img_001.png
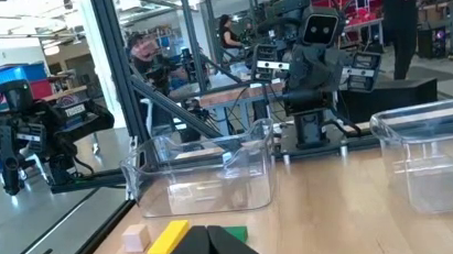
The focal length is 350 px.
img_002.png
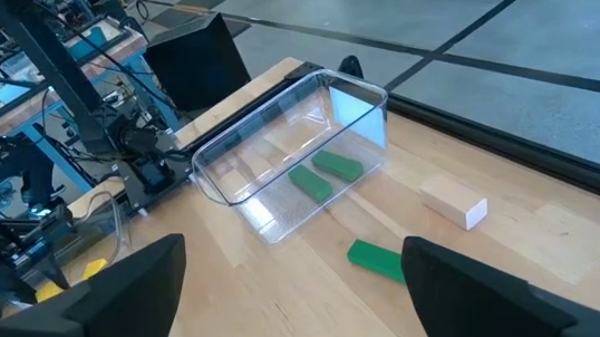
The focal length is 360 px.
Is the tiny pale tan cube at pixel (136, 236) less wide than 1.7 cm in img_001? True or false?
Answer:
false
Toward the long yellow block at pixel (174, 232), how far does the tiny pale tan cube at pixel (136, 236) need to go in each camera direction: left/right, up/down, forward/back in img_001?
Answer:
5.4 cm right, 0.6 cm up and 0.4 cm forward
